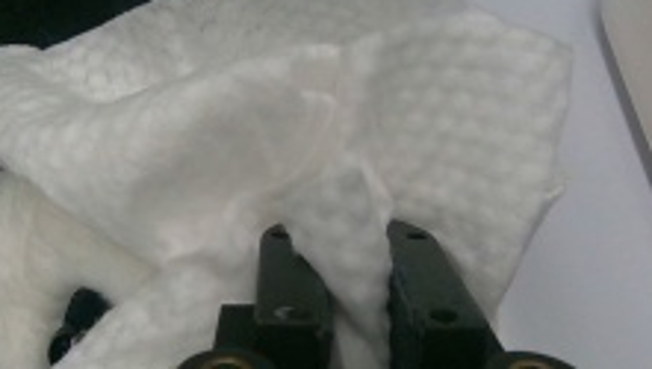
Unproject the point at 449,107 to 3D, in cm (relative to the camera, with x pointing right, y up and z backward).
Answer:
(2.0, 1.2, -10.7)

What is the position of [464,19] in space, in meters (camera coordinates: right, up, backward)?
(0.022, 0.026, -0.105)

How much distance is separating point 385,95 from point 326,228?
0.089ft

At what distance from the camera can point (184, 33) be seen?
0.116 metres

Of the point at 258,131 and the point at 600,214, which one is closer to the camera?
the point at 258,131

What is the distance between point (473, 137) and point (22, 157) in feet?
0.233

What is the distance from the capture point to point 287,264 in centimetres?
9.0

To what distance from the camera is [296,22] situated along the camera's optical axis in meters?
0.115

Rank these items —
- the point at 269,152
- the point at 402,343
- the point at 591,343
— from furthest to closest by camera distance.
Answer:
1. the point at 591,343
2. the point at 269,152
3. the point at 402,343

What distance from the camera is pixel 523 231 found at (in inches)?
4.26

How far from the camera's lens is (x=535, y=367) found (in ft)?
0.230

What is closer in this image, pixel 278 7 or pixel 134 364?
pixel 134 364

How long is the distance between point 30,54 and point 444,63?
7.2 cm

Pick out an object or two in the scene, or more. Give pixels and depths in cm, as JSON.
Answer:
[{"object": "crumpled white wipe", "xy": [272, 119], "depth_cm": 9.9}]

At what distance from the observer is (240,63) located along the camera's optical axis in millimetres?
96

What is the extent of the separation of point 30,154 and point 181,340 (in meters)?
0.036

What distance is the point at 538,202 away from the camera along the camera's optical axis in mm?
106

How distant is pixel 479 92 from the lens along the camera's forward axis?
0.106 meters
